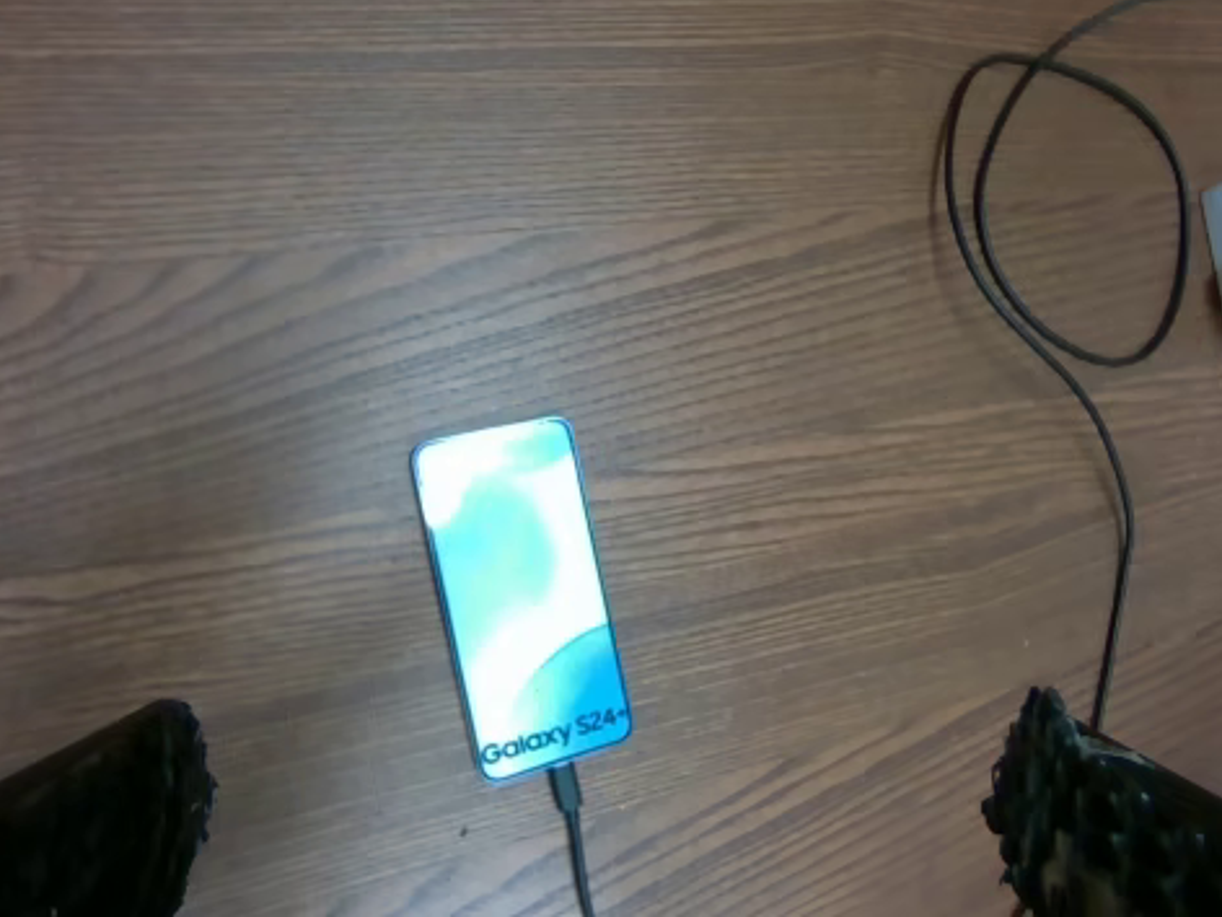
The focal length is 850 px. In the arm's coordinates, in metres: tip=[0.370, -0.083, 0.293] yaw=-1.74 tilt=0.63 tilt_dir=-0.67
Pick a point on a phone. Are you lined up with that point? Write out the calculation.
Phone: at (498, 475)
Where the gripper would land, going straight down: (391, 580)
Error right in the picture ~ 0.046 m
Error up in the picture ~ 0.048 m
Picture right, in the arm's axes = (cos(yaw), sin(yaw)) = (cos(-1.74), sin(-1.74)) = (-0.168, -0.986)
Picture up, in the arm's axes = (-sin(yaw), cos(yaw)) = (0.986, -0.168)
Move = error right * picture right + error up * picture up = 0.046 * (-0.168, -0.986) + 0.048 * (0.986, -0.168) = (0.040, -0.053) m
Target = tip + move = (0.370, -0.083) + (0.040, -0.053) = (0.410, -0.136) m
Distance to move = sqrt(0.040**2 + (-0.053)**2) = 0.066 m
Lined up (within 0.02 m)? 0.066 >= 0.02, so no
